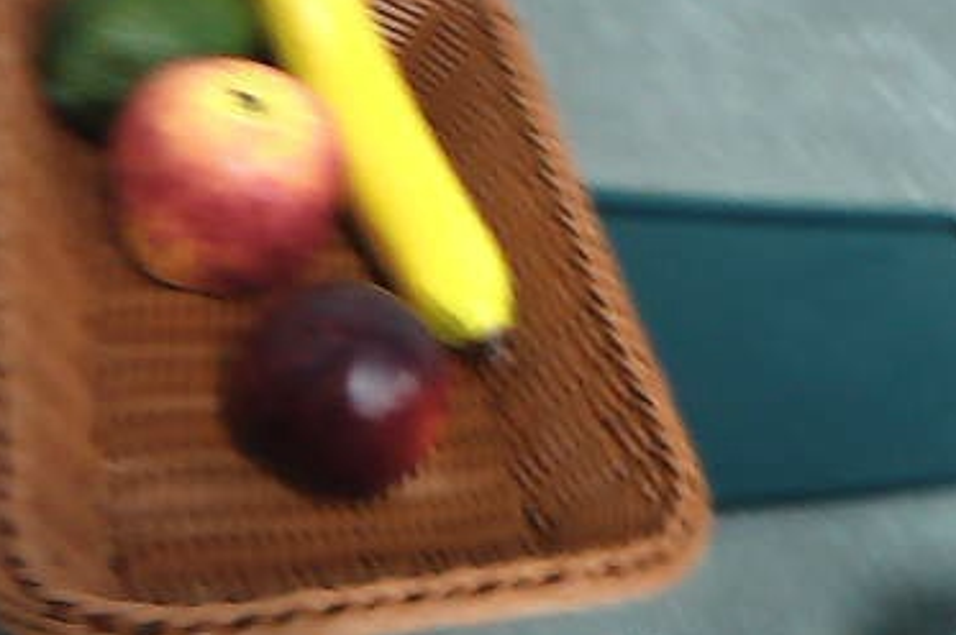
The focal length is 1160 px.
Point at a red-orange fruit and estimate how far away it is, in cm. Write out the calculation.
Location: (221, 172)
Opposite edges: (211, 58), (241, 284)
Size in pixels = sqrt((241 - 211)^2 + (284 - 58)^2) = 228 px
Real size: about 6.9 cm
Distance from the camera = focal length * real size / size in pixels = 1160 * 6.9 / 228 = 35.1 cm
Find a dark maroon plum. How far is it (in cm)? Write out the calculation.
Location: (339, 390)
Opposite edges: (258, 324), (424, 456)
Size in pixels = sqrt((424 - 258)^2 + (456 - 324)^2) = 212 px
Real size: about 6.0 cm
Distance from the camera = focal length * real size / size in pixels = 1160 * 6.0 / 212 = 32.8 cm
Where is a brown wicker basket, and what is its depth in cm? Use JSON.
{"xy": [65, 482], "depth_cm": 30.6}
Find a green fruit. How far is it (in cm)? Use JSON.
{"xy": [142, 24], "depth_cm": 37.9}
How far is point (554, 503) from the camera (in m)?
0.387
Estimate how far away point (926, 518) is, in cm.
48.3
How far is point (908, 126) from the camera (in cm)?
66.4
